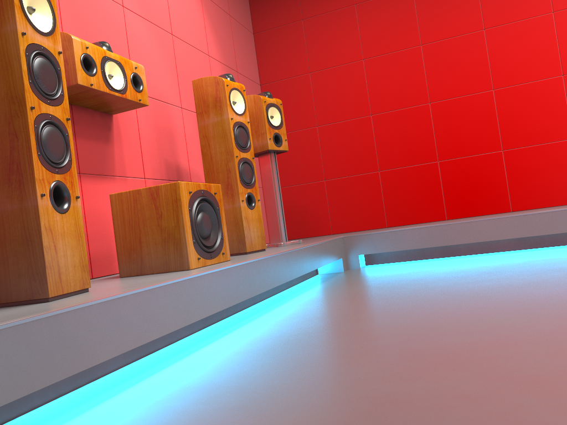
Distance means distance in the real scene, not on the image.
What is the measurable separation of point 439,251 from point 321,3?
98.0 inches

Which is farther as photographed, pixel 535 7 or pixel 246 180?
pixel 535 7

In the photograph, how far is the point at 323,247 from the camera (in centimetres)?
312

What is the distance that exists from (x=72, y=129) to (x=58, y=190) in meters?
0.94

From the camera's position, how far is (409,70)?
4.20 m

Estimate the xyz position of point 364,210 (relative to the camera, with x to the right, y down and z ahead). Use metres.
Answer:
(0.72, -0.02, 4.36)

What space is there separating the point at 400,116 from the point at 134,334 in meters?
3.44

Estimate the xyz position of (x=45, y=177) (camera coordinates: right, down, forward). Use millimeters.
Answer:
(-683, -99, 1407)

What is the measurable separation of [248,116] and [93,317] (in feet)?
6.29

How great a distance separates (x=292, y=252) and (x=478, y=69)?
252 centimetres

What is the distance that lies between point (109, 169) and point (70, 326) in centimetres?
153

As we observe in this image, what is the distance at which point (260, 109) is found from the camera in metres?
3.26

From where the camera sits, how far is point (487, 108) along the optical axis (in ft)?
13.1

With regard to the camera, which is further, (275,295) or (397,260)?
(397,260)

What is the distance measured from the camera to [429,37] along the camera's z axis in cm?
414

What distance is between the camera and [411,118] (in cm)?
420

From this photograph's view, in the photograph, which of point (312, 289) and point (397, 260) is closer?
point (312, 289)

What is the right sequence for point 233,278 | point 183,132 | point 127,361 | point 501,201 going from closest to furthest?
point 127,361 < point 233,278 < point 183,132 < point 501,201

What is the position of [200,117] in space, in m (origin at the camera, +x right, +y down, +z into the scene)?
(-0.48, -0.55, 2.84)

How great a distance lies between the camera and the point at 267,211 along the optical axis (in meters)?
3.37

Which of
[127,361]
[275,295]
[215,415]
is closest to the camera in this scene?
[215,415]

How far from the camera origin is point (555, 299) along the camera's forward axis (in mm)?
1675

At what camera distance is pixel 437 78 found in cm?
412
